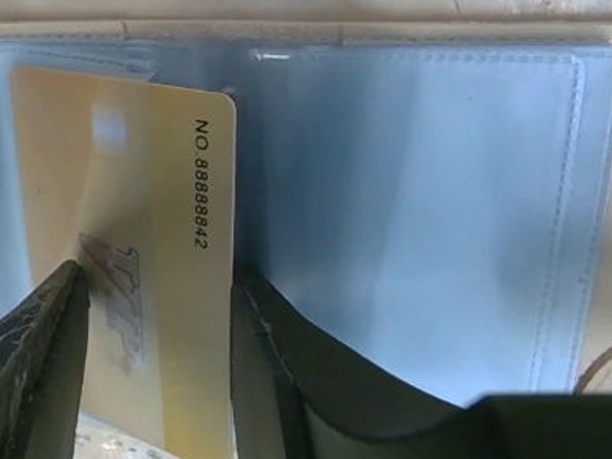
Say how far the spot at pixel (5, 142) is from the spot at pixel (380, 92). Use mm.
I'd say 80 millimeters.

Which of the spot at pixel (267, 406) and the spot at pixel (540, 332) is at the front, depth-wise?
The spot at pixel (267, 406) is closer to the camera.

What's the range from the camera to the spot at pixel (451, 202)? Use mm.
Somewhere near 132 millimeters.

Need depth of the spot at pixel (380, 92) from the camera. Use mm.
It's 126 millimeters away.

